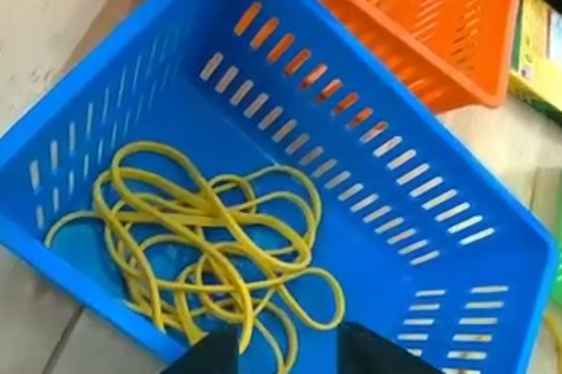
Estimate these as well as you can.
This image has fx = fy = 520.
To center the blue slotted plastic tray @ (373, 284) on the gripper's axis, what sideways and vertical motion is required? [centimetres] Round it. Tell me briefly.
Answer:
Go 4 cm right and 3 cm down.
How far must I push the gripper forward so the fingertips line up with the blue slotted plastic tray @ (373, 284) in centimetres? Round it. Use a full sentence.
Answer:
The along-axis distance from the fingertips to the blue slotted plastic tray @ (373, 284) works out to 10 cm.
